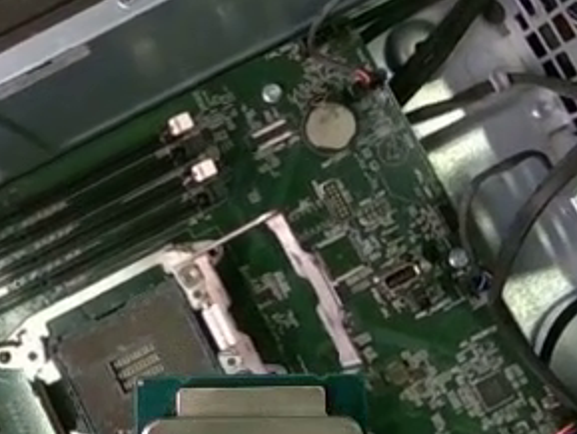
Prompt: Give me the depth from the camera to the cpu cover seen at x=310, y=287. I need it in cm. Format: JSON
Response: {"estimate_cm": 32.6}

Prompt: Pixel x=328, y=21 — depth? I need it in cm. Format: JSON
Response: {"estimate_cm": 33.0}

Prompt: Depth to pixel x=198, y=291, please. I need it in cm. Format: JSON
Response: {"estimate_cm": 31.7}

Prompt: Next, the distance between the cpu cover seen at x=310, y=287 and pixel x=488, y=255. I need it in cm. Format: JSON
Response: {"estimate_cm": 7.5}

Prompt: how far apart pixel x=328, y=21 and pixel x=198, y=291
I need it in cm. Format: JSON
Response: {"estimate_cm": 12.4}

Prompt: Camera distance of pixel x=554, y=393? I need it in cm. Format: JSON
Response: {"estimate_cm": 32.7}

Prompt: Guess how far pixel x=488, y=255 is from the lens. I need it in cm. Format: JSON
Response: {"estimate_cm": 34.0}

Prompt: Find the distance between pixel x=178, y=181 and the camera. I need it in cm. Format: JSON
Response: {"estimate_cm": 31.9}

